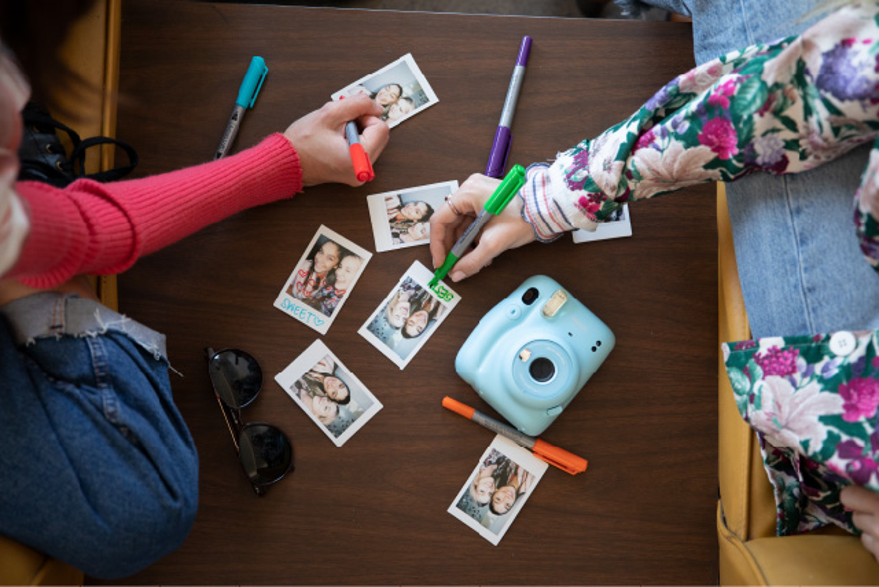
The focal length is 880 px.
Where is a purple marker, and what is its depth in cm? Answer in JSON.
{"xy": [507, 116], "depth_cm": 80.7}
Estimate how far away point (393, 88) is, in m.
0.817
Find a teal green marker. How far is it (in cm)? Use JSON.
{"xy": [482, 219], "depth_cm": 77.8}
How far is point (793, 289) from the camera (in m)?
0.699
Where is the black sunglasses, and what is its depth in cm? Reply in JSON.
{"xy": [250, 435], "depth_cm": 77.4}
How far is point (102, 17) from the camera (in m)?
0.783
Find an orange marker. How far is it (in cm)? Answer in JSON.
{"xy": [521, 439], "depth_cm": 78.2}
